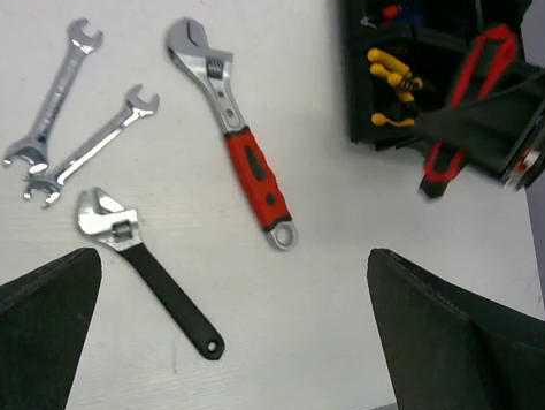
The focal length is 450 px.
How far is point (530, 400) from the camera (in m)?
0.064
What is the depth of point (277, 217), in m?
0.456
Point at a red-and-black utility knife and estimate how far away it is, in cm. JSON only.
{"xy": [492, 55], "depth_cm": 36.4}
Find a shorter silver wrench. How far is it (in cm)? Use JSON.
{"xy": [47, 182], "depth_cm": 37.0}
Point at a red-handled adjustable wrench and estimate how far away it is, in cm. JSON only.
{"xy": [206, 65], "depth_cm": 44.8}
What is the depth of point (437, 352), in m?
0.096
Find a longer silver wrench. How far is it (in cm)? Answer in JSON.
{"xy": [30, 147], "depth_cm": 36.7}
